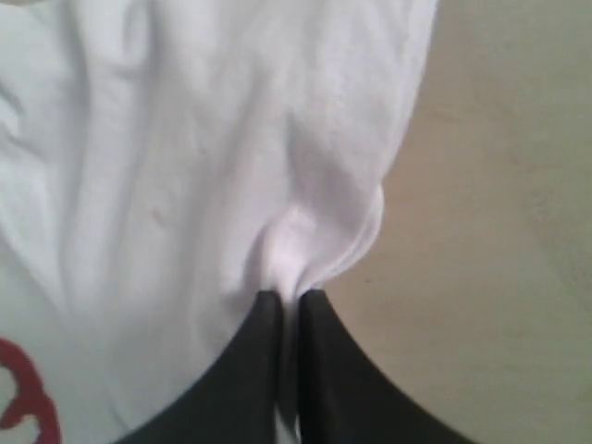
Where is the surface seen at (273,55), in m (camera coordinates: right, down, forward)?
(-0.006, -0.040, 0.122)

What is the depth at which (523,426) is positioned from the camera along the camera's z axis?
0.114m

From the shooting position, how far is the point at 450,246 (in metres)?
0.114

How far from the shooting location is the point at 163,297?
15.5 centimetres

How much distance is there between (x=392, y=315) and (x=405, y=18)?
0.076 meters

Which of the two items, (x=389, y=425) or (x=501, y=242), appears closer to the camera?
(x=389, y=425)

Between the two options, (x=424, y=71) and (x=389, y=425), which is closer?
(x=389, y=425)

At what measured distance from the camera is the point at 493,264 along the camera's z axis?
110 mm

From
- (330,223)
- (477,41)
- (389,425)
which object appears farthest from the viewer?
(330,223)

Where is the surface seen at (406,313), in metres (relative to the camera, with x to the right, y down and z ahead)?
(0.030, 0.029, 0.123)

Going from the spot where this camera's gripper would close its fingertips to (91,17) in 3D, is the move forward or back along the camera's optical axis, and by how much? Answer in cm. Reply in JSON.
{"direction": "forward", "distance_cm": 2.7}

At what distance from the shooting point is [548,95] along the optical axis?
0.321 feet

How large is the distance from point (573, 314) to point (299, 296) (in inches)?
2.46

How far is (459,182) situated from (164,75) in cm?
9.1

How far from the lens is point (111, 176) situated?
0.158 metres

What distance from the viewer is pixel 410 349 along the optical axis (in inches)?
4.91

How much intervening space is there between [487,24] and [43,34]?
14.4cm

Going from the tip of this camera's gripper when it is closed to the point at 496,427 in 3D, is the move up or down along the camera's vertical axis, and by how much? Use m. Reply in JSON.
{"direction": "down", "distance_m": 0.025}

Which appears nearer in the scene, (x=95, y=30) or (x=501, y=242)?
(x=501, y=242)

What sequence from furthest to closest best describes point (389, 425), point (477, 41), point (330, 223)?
point (330, 223) > point (477, 41) > point (389, 425)

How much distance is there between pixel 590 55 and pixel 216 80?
91 mm

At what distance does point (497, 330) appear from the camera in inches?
4.44

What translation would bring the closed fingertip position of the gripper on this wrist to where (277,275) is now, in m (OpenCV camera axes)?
(-0.004, -0.012, 0.005)

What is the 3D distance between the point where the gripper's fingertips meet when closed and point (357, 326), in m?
0.022

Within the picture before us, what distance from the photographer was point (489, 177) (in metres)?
0.107

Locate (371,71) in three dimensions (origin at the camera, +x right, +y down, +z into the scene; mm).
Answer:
(19, -33, 114)
